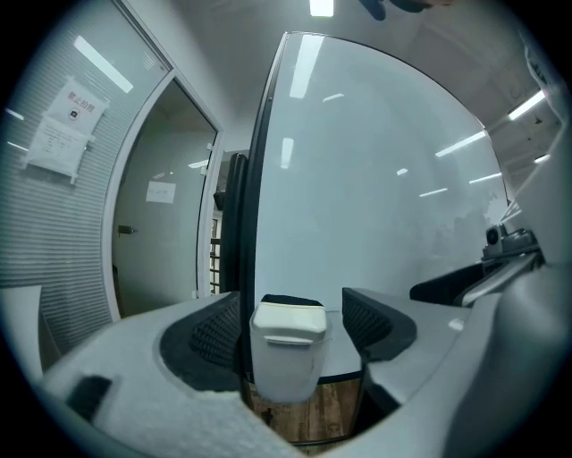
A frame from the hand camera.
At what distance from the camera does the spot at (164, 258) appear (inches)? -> 37.7 in
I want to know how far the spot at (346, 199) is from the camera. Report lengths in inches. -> 6.2 in
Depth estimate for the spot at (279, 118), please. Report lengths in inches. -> 6.4 in
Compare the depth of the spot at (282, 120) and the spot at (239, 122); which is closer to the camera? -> the spot at (282, 120)
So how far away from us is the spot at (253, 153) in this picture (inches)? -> 6.1 in
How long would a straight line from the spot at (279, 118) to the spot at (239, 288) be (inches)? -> 9.1 in
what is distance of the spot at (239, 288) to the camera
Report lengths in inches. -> 5.6 in
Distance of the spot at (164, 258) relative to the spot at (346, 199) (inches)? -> 57.9 in
